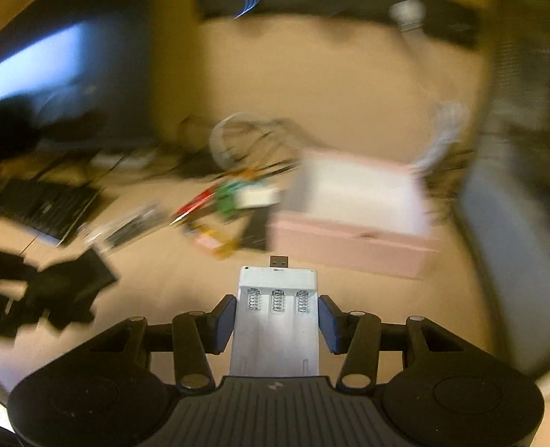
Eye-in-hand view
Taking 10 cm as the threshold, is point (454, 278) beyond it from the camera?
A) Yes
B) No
A) Yes
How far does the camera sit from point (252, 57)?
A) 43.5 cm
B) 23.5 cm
A) 43.5 cm
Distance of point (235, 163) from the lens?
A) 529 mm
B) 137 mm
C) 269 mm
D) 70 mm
A) 529 mm
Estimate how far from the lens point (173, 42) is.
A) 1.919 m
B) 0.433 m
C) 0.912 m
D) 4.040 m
B) 0.433 m
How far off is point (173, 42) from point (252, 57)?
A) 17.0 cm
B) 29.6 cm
A) 17.0 cm
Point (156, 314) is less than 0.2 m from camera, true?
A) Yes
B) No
B) No
